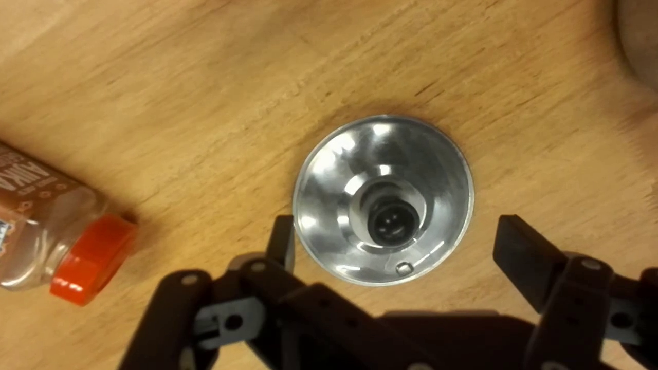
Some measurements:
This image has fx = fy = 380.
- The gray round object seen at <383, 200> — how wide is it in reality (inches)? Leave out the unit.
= 3.7
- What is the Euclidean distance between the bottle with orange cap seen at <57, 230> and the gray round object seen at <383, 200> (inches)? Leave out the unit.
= 5.7
